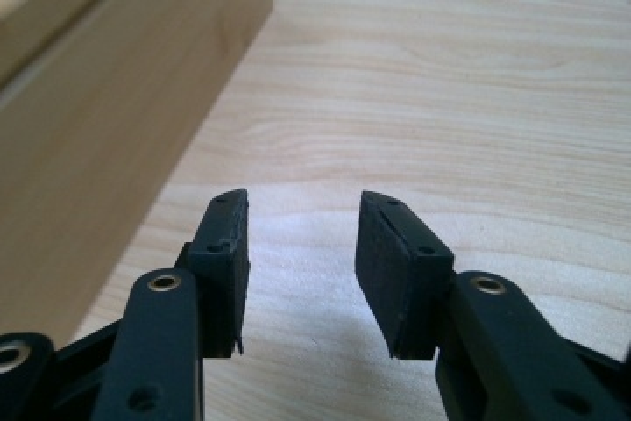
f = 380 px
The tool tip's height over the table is 0.03 m.
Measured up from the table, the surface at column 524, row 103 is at 0.00 m.
